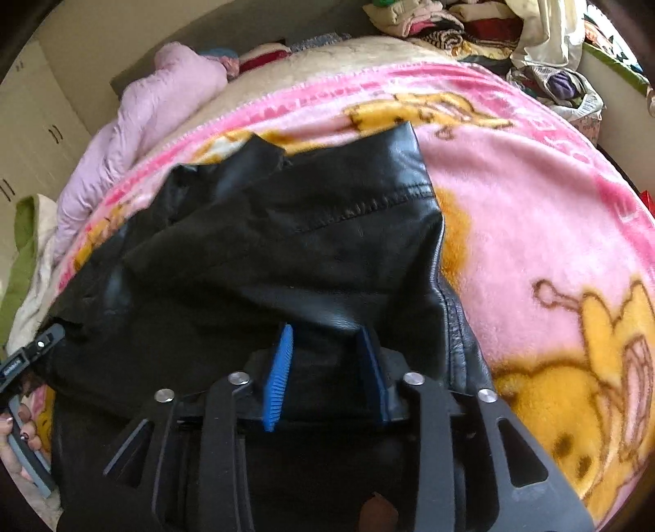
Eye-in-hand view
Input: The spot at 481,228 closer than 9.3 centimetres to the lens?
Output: no
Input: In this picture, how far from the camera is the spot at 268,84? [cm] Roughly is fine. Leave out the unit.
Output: 65
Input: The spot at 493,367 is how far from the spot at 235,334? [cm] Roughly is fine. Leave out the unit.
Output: 14
